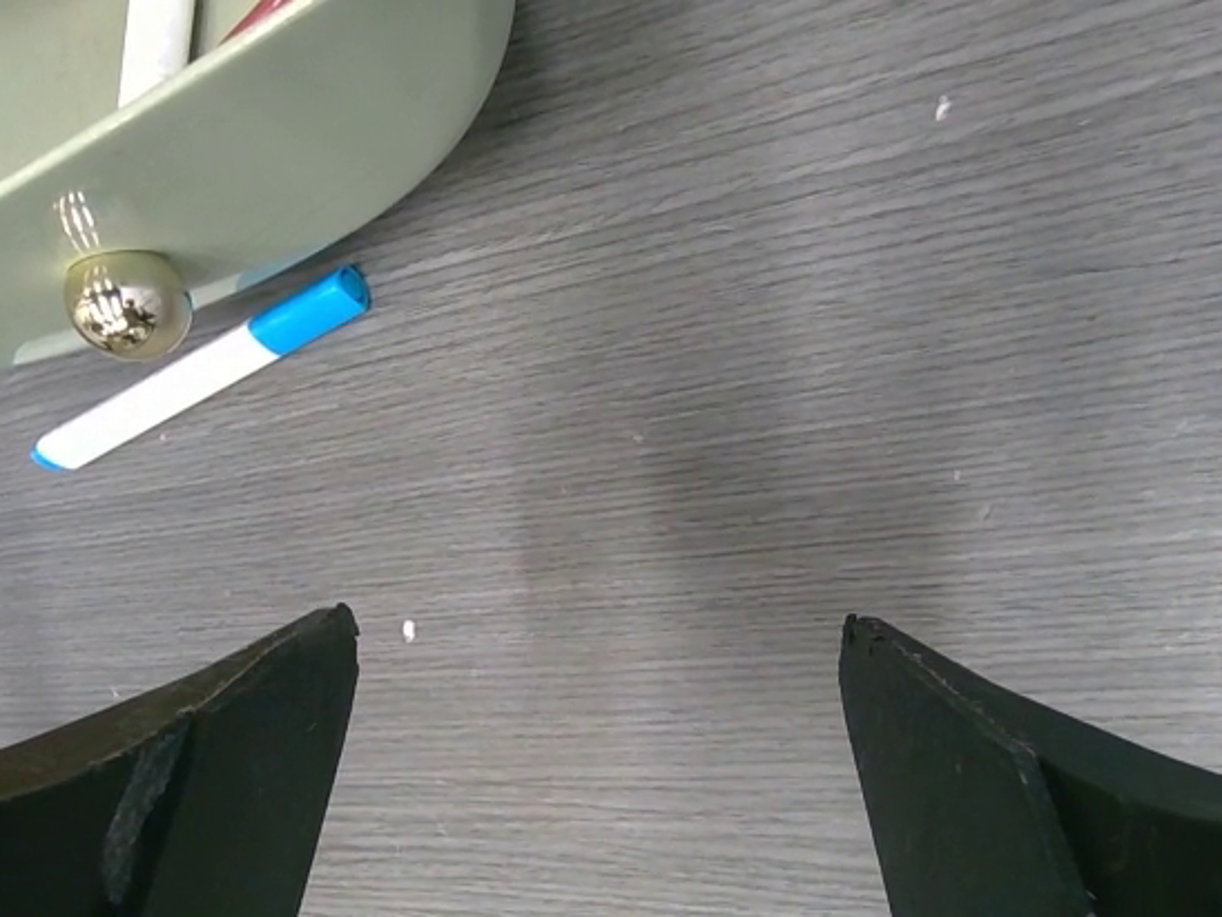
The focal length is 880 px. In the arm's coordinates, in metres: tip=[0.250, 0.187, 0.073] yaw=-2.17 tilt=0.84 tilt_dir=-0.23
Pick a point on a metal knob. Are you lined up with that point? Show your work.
Metal knob: pixel (125, 300)
Going straight down, the gripper lands at: (691, 587)
Gap right in the picture: about -0.094 m
Gap up in the picture: about 0.061 m
Picture right, in the arm's axes = (cos(yaw), sin(yaw)) = (cos(-2.17), sin(-2.17)) = (-0.564, -0.826)
Picture up, in the arm's axes = (-sin(yaw), cos(yaw)) = (0.826, -0.564)
Move = gap right * picture right + gap up * picture up = -0.094 * (-0.564, -0.826) + 0.061 * (0.826, -0.564) = (0.103, 0.043) m
Goal = tip + move = (0.250, 0.187) + (0.103, 0.043) = (0.353, 0.230) m
Length of the move = sqrt(0.103^2 + 0.043^2) = 0.112 m
Lined up (within 0.02 m)? 0.112 >= 0.02, so no
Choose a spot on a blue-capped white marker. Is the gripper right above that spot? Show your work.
Blue-capped white marker: pixel (340, 300)
Going straight down, the gripper lands at: (691, 587)
Gap right in the picture: about -0.086 m
Gap up in the picture: about 0.068 m
Picture right, in the arm's axes = (cos(yaw), sin(yaw)) = (cos(-2.17), sin(-2.17)) = (-0.564, -0.826)
Picture up, in the arm's axes = (-sin(yaw), cos(yaw)) = (0.826, -0.564)
Move = gap right * picture right + gap up * picture up = -0.086 * (-0.564, -0.826) + 0.068 * (0.826, -0.564) = (0.105, 0.033) m
Goal = tip + move = (0.250, 0.187) + (0.105, 0.033) = (0.355, 0.220) m
Length of the move = sqrt(0.105^2 + 0.033^2) = 0.110 m
Lined up (within 0.02 m)? 0.110 >= 0.02, so no
